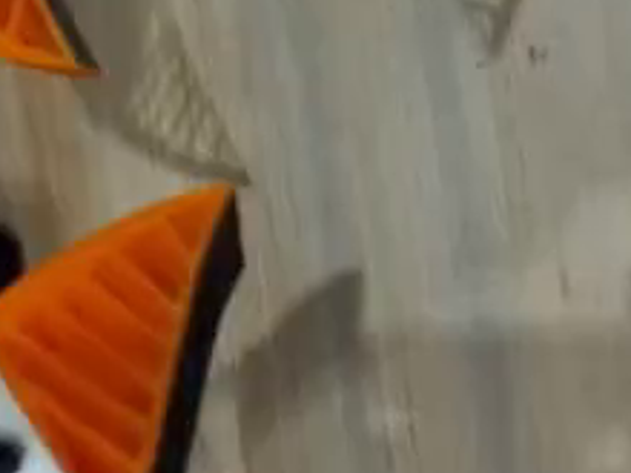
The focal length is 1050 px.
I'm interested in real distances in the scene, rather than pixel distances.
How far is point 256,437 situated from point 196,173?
0.325 ft

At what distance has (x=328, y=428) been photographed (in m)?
0.385

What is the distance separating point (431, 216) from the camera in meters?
0.383

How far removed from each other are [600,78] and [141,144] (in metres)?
0.172

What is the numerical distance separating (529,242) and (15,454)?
0.272 meters

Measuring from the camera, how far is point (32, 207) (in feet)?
1.329

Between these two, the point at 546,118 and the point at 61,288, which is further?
the point at 546,118

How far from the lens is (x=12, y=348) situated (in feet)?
0.479

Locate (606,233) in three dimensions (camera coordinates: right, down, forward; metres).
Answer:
(0.106, -0.001, 0.373)

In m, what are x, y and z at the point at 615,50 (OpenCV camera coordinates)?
(0.111, -0.069, 0.375)

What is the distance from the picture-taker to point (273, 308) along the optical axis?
0.390 metres

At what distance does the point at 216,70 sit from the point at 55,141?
0.214 feet

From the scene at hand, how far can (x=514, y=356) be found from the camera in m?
0.376

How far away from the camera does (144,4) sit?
0.402m

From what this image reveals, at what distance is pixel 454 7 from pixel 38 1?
19.5cm

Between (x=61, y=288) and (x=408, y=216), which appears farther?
(x=408, y=216)

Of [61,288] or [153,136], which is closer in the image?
[61,288]

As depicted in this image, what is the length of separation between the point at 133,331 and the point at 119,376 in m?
0.010

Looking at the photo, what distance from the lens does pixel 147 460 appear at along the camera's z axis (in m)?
0.131

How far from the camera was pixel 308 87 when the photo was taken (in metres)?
0.392

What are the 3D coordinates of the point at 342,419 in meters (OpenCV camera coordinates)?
(0.011, 0.066, 0.384)
